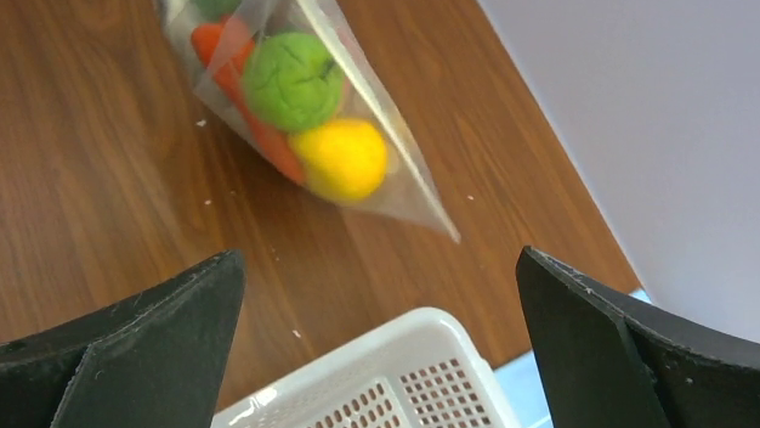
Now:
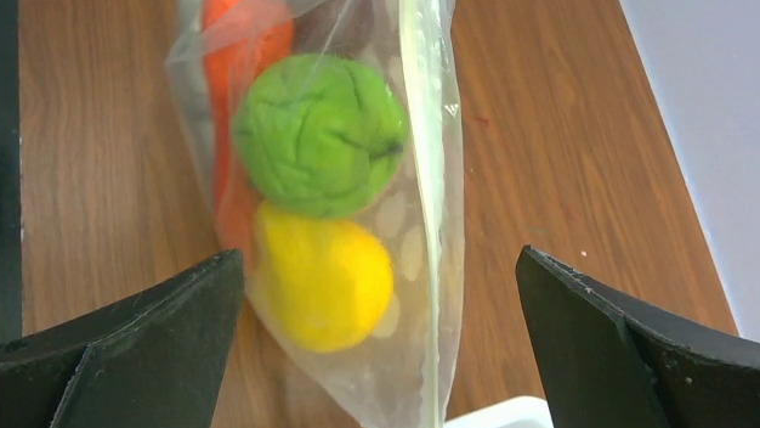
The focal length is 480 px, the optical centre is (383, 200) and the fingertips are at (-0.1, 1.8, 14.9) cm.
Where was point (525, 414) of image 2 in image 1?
[427, 320]
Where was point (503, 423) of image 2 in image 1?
[408, 330]
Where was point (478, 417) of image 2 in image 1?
[388, 329]
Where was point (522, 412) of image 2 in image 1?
[425, 319]
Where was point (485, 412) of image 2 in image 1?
[393, 323]
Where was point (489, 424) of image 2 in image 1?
[394, 334]
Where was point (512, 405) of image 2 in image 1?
[416, 314]
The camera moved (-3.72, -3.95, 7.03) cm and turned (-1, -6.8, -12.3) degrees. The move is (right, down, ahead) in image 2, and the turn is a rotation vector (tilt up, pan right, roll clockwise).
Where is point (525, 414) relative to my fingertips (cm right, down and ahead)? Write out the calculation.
Match in image 1: (427, 320)
Lens distortion: small
With the camera's turn undone = (427, 320) rotated by (1, 6.8, 12.3) degrees = (458, 326)
Shift in y = 326 - 414 = -88 px
Pixels from centre = 326 - 200 = 126 px
Depth = (focal length * move down - pixels from centre * move ahead) / shift = (480 * (-3.95) - 126 * 7.03) / (-88) = (-1896 - 885.78) / (-88) = -2781.78 / (-88) = 31.6 cm
Right of the camera = (x - centre x) * depth / focal length = (525 - 383) * 31.6 / 480 = 9.3 cm
Down from the camera = (y - centre y) * depth / focal length = (414 - 200) * 31.6 / 480 = 14.1 cm
From the fingertips = (right, down, depth) - fingertips = (9.3, 14.1, 31.6) - (-0.1, 1.8, 14.9) = (9.4, 12.3, 16.7) cm
Would closing now pinch that exact spot? no
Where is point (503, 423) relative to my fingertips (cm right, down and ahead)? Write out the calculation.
Match in image 1: (408, 330)
Lens distortion: small
With the camera's turn undone = (408, 330) rotated by (1, 6.8, 12.3) degrees = (437, 331)
Shift in y = 331 - 423 = -92 px
Pixels from centre = 331 - 200 = 131 px
Depth = (focal length * move down - pixels from centre * move ahead) / shift = (480 * (-3.95) - 131 * 7.03) / (-92) = (-1896 - 920.93) / (-92) = -2816.93 / (-92) = 30.6 cm
Right of the camera = (x - centre x) * depth / focal length = (503 - 383) * 30.6 / 480 = 7.7 cm
Down from the camera = (y - centre y) * depth / focal length = (423 - 200) * 30.6 / 480 = 14.2 cm
From the fingertips = (right, down, depth) - fingertips = (7.7, 14.2, 30.6) - (-0.1, 1.8, 14.9) = (7.8, 12.4, 15.7) cm
Would closing now pinch that exact spot? no
